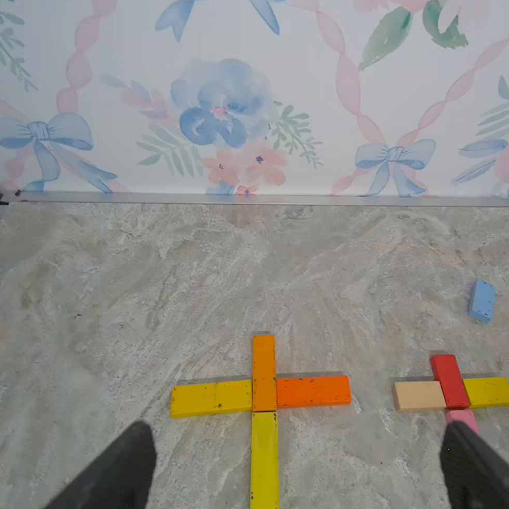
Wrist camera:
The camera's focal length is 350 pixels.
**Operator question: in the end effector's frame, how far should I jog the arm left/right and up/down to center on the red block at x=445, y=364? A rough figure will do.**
Right by 19 cm and down by 26 cm

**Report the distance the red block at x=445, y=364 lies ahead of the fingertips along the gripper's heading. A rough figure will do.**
27 cm

